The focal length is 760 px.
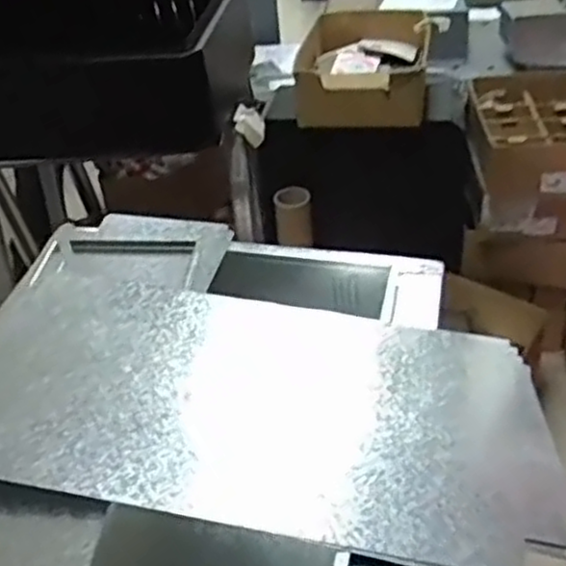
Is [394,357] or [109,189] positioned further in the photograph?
[109,189]

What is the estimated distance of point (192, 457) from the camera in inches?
32.46

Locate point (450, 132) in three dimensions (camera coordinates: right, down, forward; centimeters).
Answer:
(38.8, -34.9, 172.9)

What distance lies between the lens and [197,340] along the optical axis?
37.06 inches

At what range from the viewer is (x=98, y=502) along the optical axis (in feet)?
2.606

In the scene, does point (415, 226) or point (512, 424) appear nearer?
point (512, 424)

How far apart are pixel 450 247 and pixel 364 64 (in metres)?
0.508

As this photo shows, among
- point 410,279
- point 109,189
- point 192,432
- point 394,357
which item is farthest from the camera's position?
point 109,189

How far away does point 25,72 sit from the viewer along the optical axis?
1523mm

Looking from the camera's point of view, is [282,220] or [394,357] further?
[282,220]

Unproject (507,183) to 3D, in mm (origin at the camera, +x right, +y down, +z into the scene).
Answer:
(525, -234, 1762)

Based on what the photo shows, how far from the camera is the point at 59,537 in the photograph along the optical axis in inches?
30.57

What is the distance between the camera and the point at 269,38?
2.451 meters

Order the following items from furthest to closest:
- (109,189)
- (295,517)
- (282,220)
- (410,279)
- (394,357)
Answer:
(109,189) → (282,220) → (410,279) → (394,357) → (295,517)

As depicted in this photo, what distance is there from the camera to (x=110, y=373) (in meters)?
0.902

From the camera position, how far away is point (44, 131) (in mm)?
1590

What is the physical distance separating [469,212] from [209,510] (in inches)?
49.59

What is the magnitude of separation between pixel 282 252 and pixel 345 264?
0.099 m

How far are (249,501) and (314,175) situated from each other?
1.148 metres

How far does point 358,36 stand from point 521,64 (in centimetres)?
50.1

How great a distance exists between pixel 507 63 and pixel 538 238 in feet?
1.996

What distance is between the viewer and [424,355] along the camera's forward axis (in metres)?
0.934

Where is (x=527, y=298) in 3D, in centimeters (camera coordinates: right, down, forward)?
(62.2, 3.8, 194.9)
